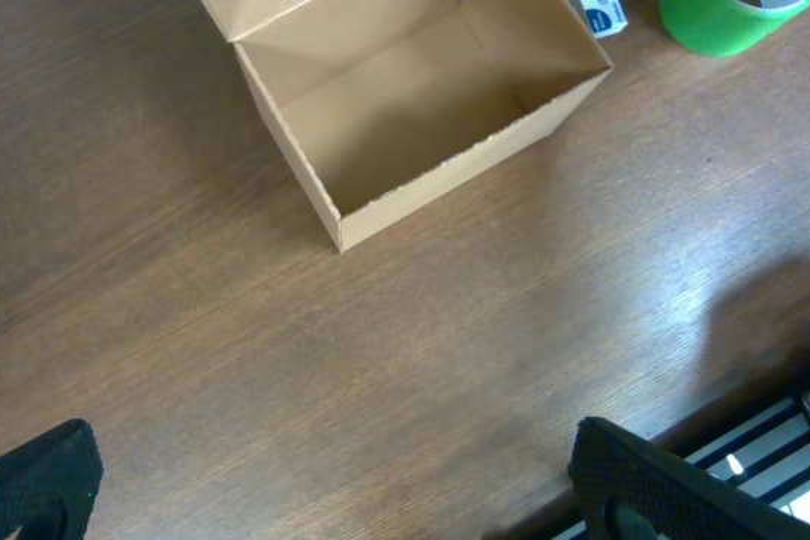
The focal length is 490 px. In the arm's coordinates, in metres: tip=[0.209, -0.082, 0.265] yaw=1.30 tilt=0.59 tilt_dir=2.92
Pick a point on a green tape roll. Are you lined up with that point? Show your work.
Green tape roll: pixel (719, 27)
Spot straight below the gripper: (351, 364)
Error right in the image ≈ 0.277 m
Error up in the image ≈ 0.254 m
Image right, in the arm's axes = (cos(yaw), sin(yaw)) = (cos(1.30), sin(1.30)) = (0.267, 0.964)
Image up, in the arm's axes = (-sin(yaw), cos(yaw)) = (-0.964, 0.267)
Move = error right × image right + error up × image up = 0.277 × (0.267, 0.964) + 0.254 × (-0.964, 0.267) = (-0.171, 0.335) m
Goal = tip + move = (0.209, -0.082) + (-0.171, 0.335) = (0.038, 0.253) m
Distance to move = √((-0.171)² + 0.335²) = 0.376 m
Lined up (within 0.02 m)? 0.376 ≥ 0.02, so no
